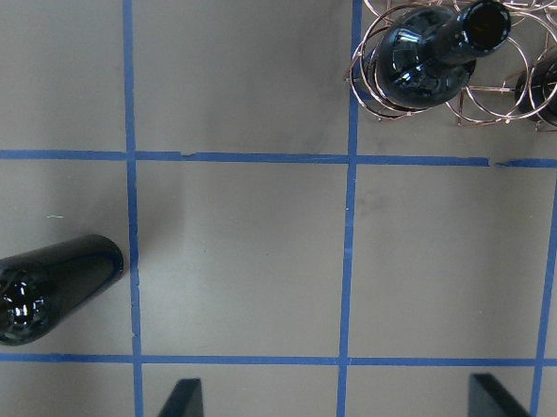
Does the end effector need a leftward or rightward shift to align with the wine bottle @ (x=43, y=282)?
Left
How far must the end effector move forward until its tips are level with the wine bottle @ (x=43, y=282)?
Approx. 7.4in
